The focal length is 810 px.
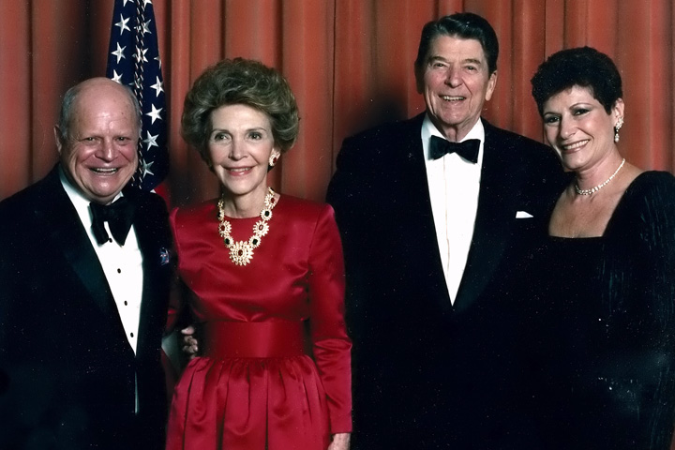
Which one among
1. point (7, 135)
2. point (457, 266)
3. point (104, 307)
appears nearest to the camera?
point (104, 307)

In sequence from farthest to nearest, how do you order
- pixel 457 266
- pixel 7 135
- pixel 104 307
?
pixel 7 135 > pixel 457 266 > pixel 104 307

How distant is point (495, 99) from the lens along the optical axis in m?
3.85

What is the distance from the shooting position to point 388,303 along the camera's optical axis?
284 cm

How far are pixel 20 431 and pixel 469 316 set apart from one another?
1.45 metres

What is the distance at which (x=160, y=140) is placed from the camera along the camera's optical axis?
334cm

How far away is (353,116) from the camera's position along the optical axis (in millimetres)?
3791

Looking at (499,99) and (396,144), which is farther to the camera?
(499,99)

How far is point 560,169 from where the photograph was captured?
2939mm

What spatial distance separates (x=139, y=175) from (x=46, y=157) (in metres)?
0.77

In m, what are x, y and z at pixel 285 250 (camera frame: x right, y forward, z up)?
(-0.16, 2.46, -0.08)

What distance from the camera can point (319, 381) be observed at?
2.46 m

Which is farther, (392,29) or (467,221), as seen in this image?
(392,29)

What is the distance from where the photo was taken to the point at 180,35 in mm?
3682

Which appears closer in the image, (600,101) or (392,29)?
(600,101)

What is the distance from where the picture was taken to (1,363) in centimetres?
236

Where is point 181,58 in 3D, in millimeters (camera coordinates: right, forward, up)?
(-707, 3678, 753)

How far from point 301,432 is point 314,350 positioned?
25cm

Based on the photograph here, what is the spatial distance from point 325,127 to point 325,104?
0.10 metres

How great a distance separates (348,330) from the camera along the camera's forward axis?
2.92 m

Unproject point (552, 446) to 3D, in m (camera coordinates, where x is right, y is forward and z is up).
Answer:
(0.71, 2.70, -0.74)

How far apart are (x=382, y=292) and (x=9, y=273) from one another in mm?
1217

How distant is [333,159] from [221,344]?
4.98ft
